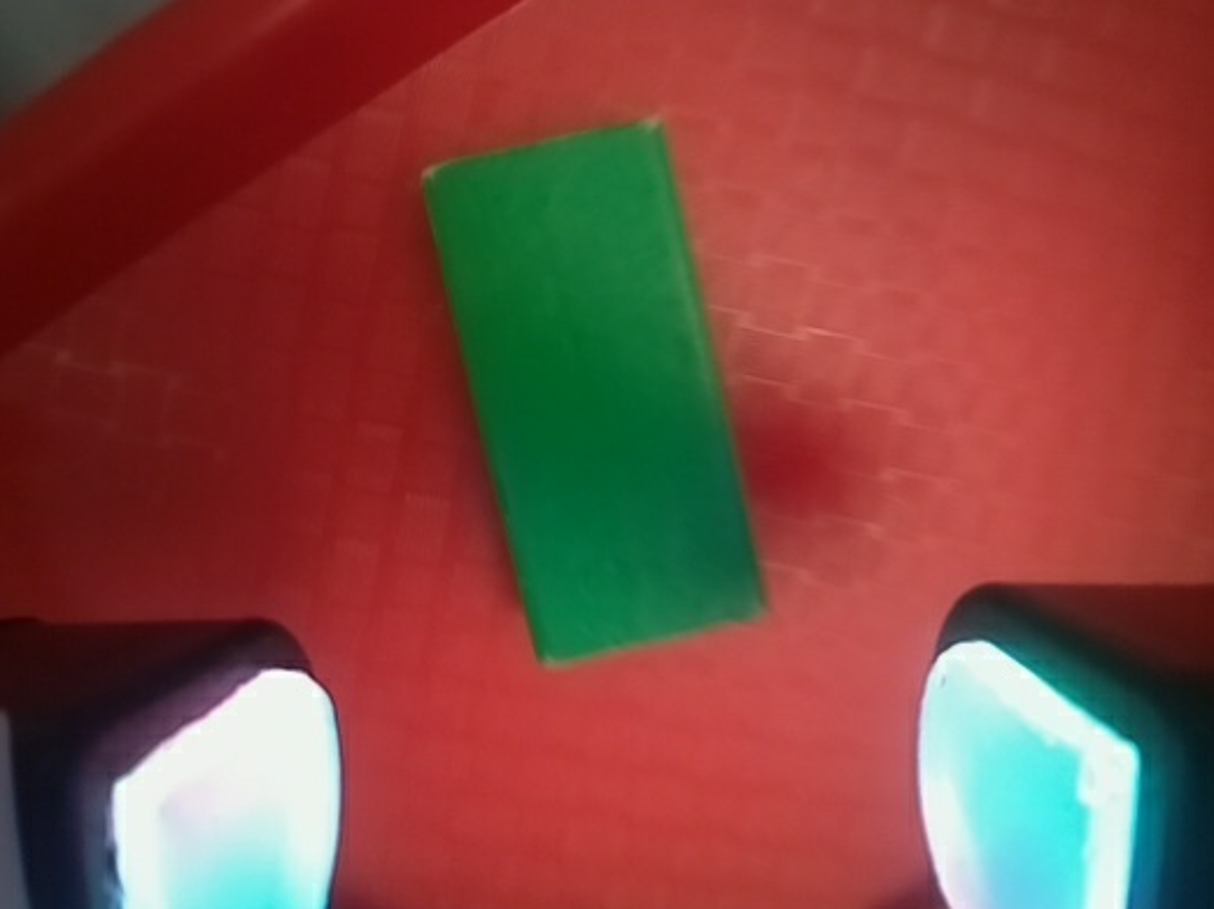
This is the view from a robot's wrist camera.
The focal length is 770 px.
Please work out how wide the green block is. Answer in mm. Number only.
28
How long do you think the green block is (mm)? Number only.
61
